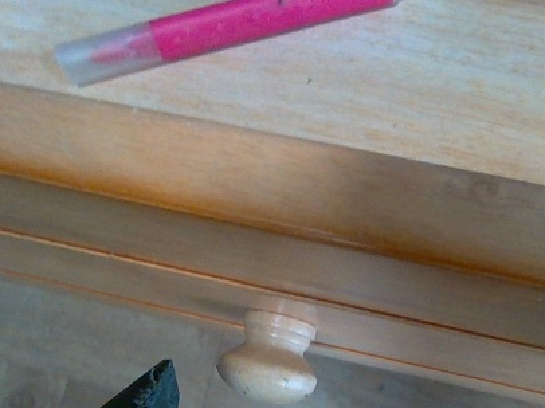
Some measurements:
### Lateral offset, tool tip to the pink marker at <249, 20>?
Left: 1.5 in.

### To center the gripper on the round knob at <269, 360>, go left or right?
Left.

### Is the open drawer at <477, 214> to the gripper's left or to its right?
Right.

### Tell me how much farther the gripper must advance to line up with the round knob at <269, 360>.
0.4 in.

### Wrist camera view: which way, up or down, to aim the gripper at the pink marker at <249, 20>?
Up.

